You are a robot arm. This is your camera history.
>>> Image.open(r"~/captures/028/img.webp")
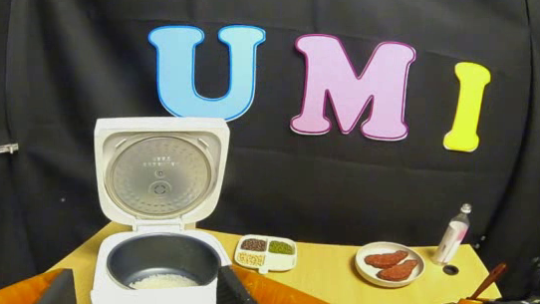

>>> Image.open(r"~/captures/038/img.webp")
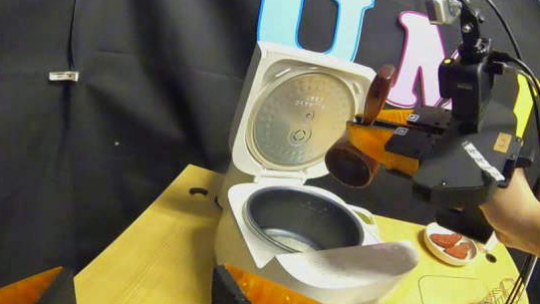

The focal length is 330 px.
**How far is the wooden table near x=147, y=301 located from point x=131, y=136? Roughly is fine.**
That's roughly 655 mm.

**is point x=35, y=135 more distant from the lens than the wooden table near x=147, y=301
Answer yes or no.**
Yes.

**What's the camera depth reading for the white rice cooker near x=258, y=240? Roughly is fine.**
Depth: 426 mm.

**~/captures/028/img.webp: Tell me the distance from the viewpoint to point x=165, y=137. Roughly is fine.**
It's roughly 514 mm from the lens.

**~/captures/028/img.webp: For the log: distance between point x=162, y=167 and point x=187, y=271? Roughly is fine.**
It comes to 257 mm.

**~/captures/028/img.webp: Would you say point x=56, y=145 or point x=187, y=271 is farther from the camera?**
Point x=56, y=145 lies farther out.

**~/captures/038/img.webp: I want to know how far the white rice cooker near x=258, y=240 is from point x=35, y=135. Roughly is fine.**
The distance is about 684 mm.

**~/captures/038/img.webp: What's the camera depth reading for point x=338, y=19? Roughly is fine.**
809 mm from the camera.

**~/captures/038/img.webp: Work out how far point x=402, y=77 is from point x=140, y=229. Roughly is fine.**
Estimated: 816 mm.

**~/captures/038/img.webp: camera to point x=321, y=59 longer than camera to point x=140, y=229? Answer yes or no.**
No.

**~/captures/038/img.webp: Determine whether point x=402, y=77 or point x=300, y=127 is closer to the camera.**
I'd say point x=300, y=127.

